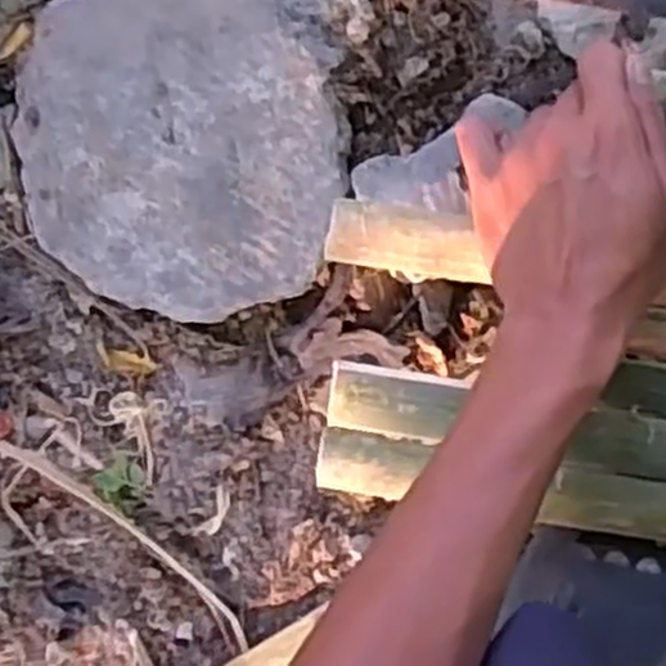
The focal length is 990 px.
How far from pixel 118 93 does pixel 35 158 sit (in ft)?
0.208

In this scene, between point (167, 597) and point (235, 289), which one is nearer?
point (235, 289)

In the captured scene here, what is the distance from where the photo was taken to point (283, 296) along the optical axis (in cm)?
55.7

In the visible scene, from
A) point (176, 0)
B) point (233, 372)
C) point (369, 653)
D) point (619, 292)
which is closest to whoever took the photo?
point (369, 653)

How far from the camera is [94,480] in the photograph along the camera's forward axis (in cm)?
60.3

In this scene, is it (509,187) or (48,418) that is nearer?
(509,187)

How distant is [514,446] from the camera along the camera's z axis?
43.0 cm

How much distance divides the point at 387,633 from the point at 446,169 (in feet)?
0.806

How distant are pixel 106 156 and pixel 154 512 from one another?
0.218 m

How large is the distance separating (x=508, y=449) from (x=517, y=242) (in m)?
0.102

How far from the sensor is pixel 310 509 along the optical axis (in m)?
0.603

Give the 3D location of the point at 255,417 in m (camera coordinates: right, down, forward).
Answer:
(-0.046, 0.049, 0.582)

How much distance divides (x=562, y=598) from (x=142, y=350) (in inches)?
10.89

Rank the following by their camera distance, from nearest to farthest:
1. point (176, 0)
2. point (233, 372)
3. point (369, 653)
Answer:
point (369, 653), point (176, 0), point (233, 372)

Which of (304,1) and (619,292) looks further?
(304,1)

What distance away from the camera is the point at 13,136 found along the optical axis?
567 millimetres

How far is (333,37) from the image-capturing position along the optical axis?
0.534 meters

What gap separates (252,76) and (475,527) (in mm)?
271

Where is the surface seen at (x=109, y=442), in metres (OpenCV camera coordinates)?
(-0.136, 0.067, 0.605)

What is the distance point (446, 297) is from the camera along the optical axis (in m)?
0.561

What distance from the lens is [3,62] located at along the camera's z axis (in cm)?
56.8

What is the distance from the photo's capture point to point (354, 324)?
1.867 ft

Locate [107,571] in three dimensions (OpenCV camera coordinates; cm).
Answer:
(-14.6, 15.4, 64.4)
